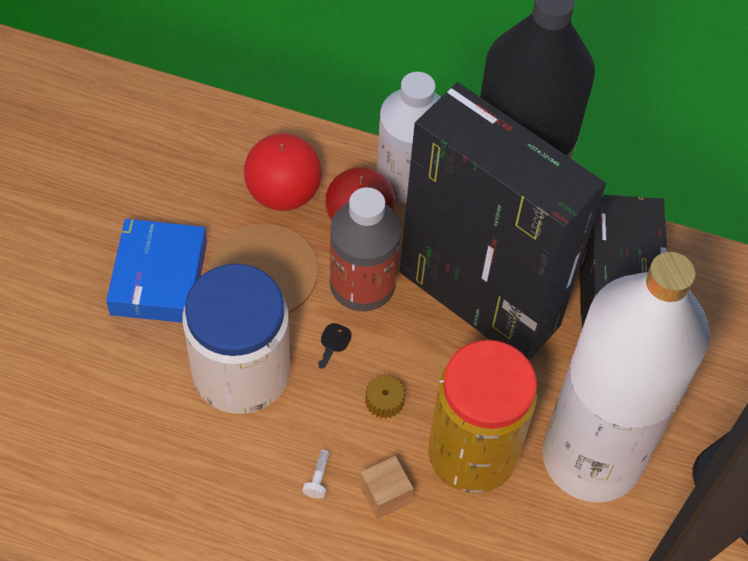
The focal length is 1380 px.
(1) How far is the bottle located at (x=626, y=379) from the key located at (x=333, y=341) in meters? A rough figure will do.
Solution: roughly 0.3m
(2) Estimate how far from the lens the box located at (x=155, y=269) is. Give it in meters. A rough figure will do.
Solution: roughly 1.2m
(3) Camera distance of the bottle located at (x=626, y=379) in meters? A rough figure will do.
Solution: roughly 1.0m
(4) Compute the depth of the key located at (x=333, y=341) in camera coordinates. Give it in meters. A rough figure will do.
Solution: roughly 1.2m
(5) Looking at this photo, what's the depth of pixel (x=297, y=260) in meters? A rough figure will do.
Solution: roughly 1.3m
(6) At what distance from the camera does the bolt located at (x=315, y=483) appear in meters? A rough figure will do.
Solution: roughly 1.2m
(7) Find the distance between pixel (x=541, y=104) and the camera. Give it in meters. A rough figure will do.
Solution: roughly 1.1m
